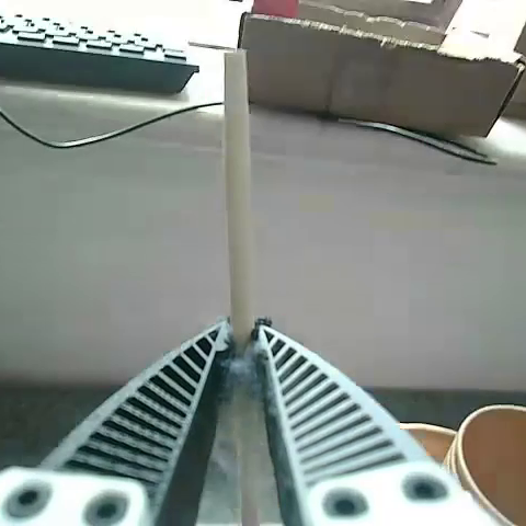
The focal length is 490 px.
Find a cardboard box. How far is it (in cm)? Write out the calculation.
Position in the image: (384, 70)
Edge pixels: (240, 46), (512, 91)
Apparent span = √((512 − 240)² + (91 − 46)²) = 276 px
True span ≈ 17.8 cm
Distance from the camera = focal length × true span ÷ apparent span = 490 × 17.8 ÷ 276 = 31.6 cm
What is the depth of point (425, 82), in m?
0.32
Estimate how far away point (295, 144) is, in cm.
33.4
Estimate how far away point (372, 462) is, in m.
0.08
